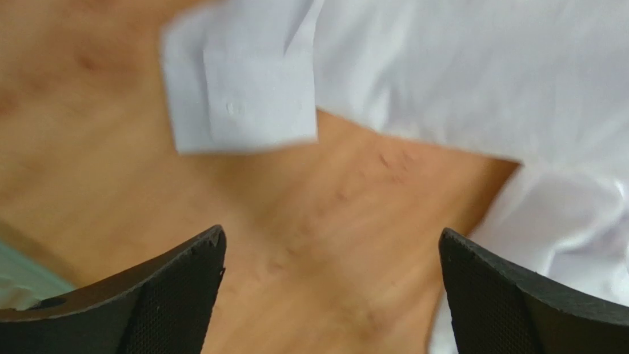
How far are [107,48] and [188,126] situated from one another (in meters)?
0.060

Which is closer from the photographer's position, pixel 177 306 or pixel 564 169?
pixel 177 306

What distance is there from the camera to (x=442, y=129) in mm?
263

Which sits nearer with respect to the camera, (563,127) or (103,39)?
(103,39)

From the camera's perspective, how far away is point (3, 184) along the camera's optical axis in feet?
0.745

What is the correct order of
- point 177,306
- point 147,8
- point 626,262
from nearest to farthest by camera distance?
point 177,306
point 147,8
point 626,262

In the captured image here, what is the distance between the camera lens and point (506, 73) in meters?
0.261

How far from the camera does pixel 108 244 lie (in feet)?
0.807

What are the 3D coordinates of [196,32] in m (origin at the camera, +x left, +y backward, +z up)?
(0.069, -0.222, 0.085)

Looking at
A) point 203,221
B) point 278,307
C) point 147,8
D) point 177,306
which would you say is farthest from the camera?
point 278,307

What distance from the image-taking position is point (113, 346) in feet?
0.243

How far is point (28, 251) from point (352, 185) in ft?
0.697

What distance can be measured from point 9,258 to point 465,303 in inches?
10.47

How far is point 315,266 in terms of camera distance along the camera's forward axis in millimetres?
275

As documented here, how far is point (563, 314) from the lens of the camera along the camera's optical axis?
6.6cm

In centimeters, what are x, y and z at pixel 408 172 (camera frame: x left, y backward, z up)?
(-6.9, -26.8, 0.3)

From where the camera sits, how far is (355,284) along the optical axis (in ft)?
0.934

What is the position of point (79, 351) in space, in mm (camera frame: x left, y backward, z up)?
(41, -65, -30)

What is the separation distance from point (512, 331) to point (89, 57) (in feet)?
0.797

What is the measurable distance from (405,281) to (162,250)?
7.22 inches

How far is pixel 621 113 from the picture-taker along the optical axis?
285mm

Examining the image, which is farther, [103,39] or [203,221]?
[203,221]

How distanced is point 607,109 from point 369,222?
0.689ft
